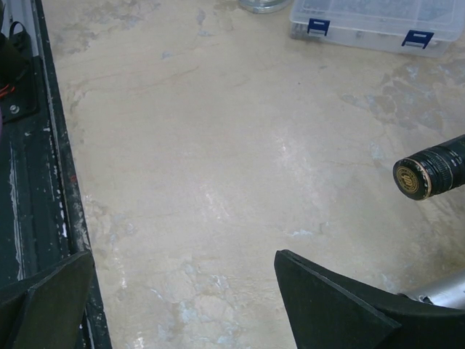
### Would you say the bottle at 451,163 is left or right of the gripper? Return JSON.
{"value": "right"}

